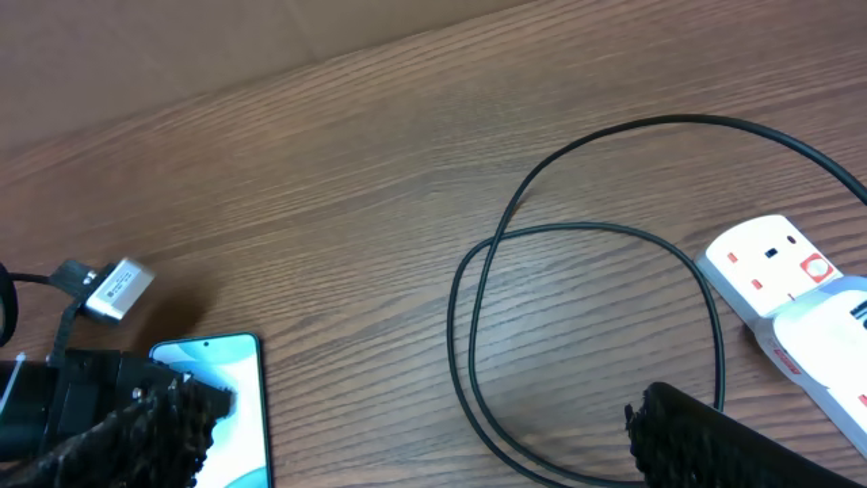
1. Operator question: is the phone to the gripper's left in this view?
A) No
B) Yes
B)
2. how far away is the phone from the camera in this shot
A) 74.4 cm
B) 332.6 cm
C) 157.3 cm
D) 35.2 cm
D)
